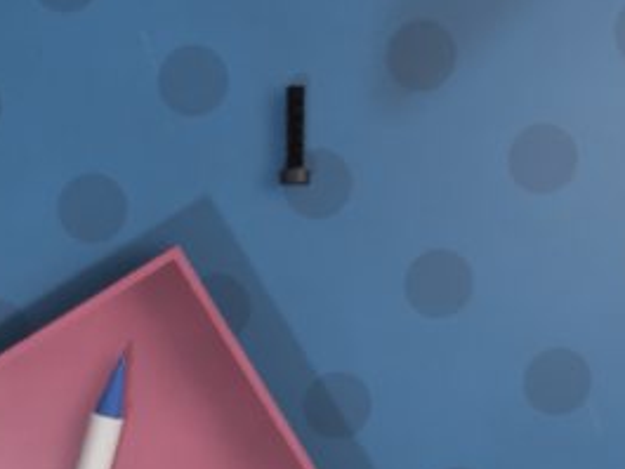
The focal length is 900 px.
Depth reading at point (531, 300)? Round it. 12 in
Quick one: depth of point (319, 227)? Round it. 11 in
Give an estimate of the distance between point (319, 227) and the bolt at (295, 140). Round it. 1 in
